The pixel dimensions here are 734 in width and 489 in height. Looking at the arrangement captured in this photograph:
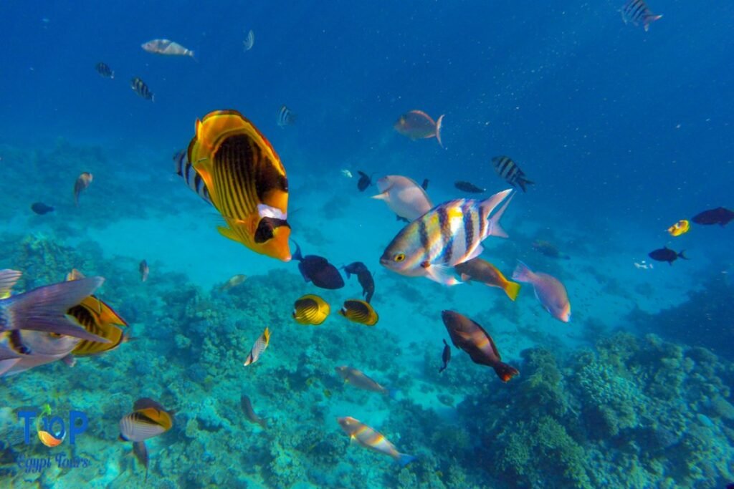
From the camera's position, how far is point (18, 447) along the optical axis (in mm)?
5590

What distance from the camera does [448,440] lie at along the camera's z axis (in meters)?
8.20

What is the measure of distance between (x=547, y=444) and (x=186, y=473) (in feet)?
25.4

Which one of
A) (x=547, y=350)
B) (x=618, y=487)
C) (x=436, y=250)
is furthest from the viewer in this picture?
(x=547, y=350)

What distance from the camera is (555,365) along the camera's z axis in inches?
355

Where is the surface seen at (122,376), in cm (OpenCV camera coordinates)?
(-627, 339, 837)

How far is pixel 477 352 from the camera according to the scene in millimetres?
2521

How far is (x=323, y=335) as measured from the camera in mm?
11203

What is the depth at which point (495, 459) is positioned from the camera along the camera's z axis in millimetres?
7539

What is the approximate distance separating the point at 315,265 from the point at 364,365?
25.5 ft

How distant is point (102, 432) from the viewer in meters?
6.89

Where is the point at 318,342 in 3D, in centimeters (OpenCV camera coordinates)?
(-159, 322, 1073)

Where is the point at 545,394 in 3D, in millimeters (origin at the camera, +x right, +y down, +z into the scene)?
(4344, 3657, 7941)

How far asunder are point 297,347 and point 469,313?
898cm

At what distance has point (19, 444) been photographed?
558 centimetres

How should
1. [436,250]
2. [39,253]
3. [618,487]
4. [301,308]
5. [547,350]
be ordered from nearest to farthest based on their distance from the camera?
[436,250], [301,308], [618,487], [547,350], [39,253]

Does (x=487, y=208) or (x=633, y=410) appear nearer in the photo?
(x=487, y=208)

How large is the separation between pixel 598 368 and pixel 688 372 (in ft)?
14.8

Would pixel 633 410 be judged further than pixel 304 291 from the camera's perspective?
No

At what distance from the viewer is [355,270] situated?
203 inches

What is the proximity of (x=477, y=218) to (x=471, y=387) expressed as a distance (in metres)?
10.5

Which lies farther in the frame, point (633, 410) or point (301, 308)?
point (633, 410)

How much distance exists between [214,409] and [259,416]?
1051 millimetres
